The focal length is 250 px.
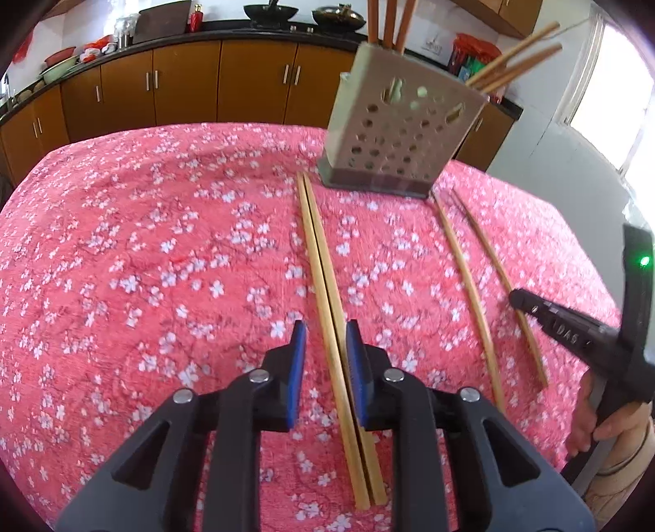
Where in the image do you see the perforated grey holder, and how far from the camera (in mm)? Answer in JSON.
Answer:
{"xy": [389, 139], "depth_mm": 203}

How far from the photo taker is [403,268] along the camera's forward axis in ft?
0.632

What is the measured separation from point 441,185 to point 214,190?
0.284 meters

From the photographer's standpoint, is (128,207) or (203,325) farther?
(128,207)

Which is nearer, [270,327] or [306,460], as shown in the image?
[306,460]

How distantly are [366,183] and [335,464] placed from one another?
0.238 metres

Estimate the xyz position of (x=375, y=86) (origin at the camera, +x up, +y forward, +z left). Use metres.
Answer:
(0.141, 0.157, -0.039)

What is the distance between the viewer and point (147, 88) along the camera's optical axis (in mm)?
833

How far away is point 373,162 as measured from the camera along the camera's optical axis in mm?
224

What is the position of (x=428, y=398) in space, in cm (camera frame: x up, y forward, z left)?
(-4.1, 6.5, -3.2)

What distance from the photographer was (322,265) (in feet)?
0.573

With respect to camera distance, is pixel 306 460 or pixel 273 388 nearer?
pixel 273 388

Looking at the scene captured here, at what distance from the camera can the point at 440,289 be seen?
7.43 inches

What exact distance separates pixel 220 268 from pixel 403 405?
0.452ft

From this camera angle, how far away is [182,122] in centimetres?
108.1

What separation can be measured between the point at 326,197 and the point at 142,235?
164 mm

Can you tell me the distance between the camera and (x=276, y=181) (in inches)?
8.90

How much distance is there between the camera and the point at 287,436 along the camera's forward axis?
107 millimetres
